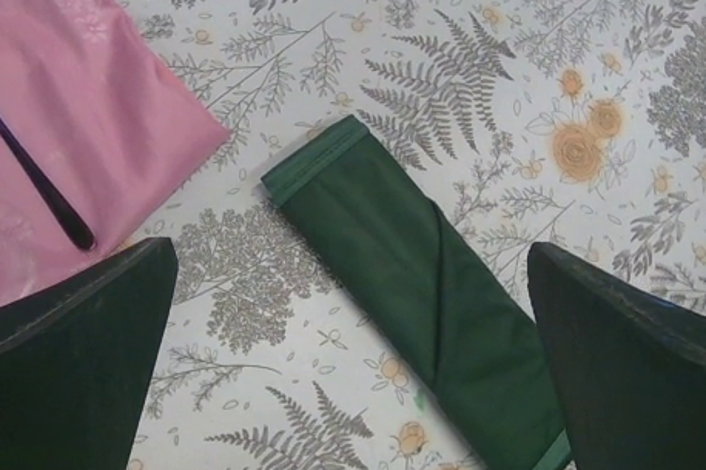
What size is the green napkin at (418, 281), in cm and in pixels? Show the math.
Actual span ≈ 24.6 cm
Endpoints: (308, 144), (565, 463)
Span in the image = √((565 − 308)² + (463 − 144)²) = 410 px
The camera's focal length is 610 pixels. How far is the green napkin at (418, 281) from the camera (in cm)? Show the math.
Depth = focal length × actual span / span in the image = 610 × 24.6 / 410 = 36.6 cm
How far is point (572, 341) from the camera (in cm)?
11.9
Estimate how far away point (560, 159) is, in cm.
44.6
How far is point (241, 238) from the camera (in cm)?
36.9
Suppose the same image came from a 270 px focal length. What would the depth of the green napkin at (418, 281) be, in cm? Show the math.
Depth = focal length × actual span / span in the image = 270 × 24.6 / 410 = 16.2 cm
